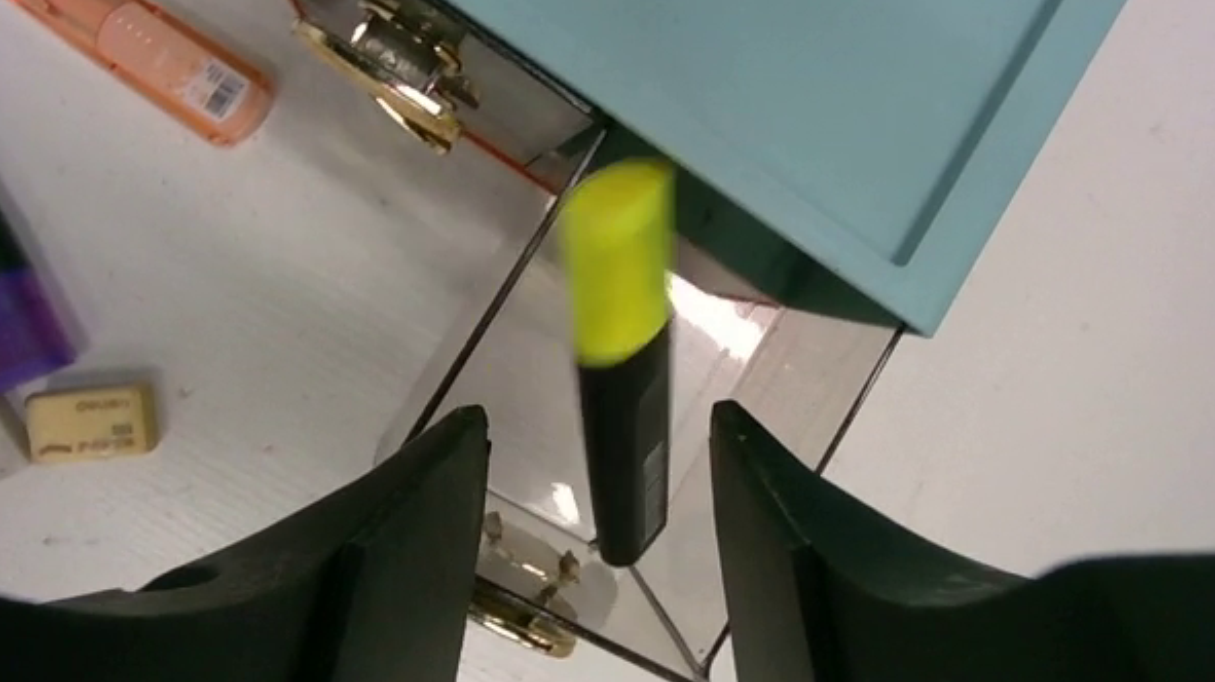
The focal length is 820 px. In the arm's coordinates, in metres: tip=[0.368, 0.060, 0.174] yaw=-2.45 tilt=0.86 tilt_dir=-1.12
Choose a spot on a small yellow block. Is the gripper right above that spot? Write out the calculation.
Small yellow block: pixel (109, 422)
Where the gripper would land: (506, 355)
Gap right in the picture: about -0.126 m
Gap up in the picture: about -0.016 m
Picture right, in the arm's axes = (cos(yaw), sin(yaw)) = (cos(-2.45), sin(-2.45)) = (-0.770, -0.638)
Picture up, in the arm's axes = (-sin(yaw), cos(yaw)) = (0.638, -0.770)
Move = gap right * picture right + gap up * picture up = -0.126 * (-0.770, -0.638) + (-0.016) * (0.638, -0.770) = (0.087, 0.093) m
New position = tip + move = (0.368, 0.060) + (0.087, 0.093) = (0.455, 0.153) m
Length of the move = sqrt(0.087^2 + 0.093^2) = 0.127 m
Lined up (within 0.02 m)? 0.127 >= 0.02, so no
